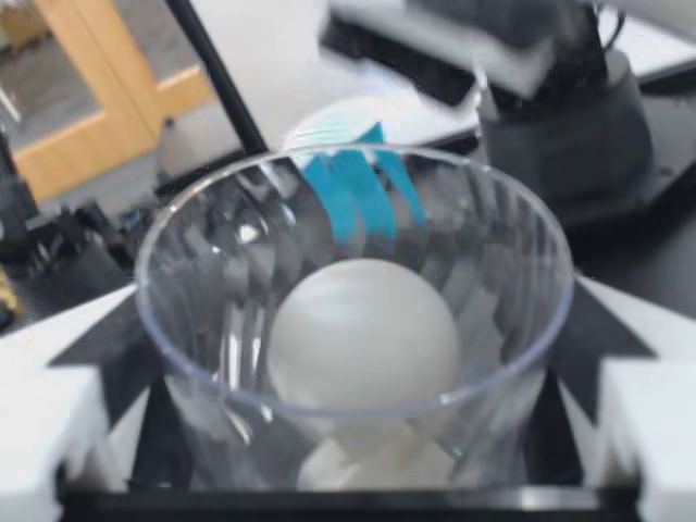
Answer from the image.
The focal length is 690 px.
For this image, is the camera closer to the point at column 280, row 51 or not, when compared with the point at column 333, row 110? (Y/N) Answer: N
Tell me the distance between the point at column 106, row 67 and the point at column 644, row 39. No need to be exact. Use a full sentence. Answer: The point at column 644, row 39 lies at a distance from the point at column 106, row 67 of about 121 in.
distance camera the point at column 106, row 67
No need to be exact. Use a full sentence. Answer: The estimated depth of the point at column 106, row 67 from the camera is 132 in.
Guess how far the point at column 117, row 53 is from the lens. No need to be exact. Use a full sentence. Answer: The distance between the lens and the point at column 117, row 53 is 131 in.
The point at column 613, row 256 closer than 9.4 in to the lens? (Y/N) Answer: N
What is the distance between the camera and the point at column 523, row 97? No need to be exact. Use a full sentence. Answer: In this image, the depth of the point at column 523, row 97 is roughly 20 in.
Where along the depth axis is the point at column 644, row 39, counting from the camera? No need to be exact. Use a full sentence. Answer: The picture puts the point at column 644, row 39 at a depth of 30 in.
